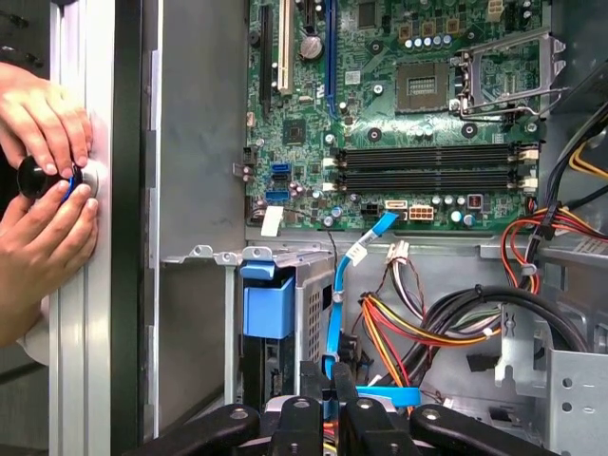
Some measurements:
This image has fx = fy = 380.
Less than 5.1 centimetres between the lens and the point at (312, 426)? no
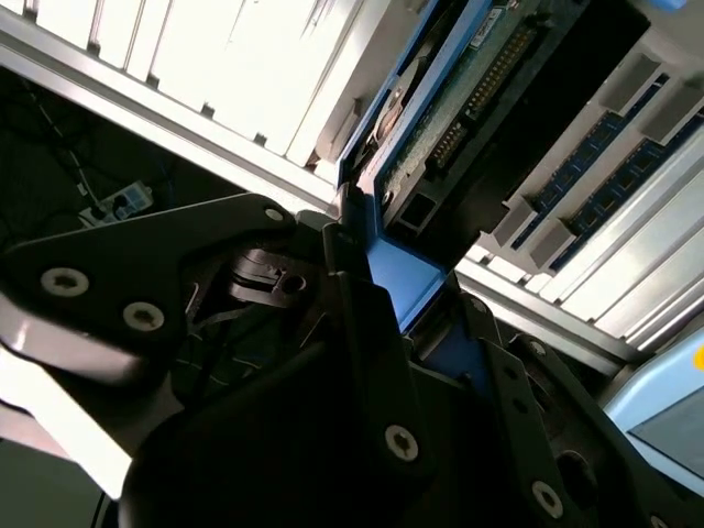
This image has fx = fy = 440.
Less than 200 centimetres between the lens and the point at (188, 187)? yes
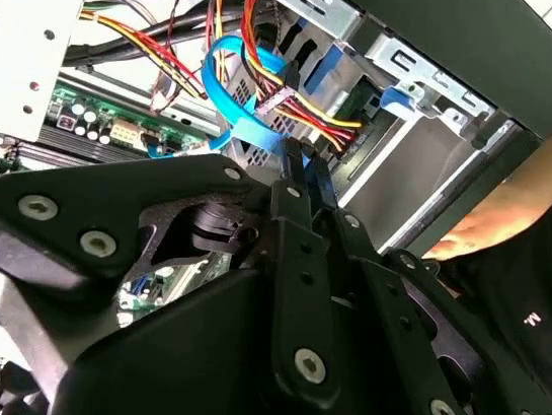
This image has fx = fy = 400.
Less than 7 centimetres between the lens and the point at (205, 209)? no
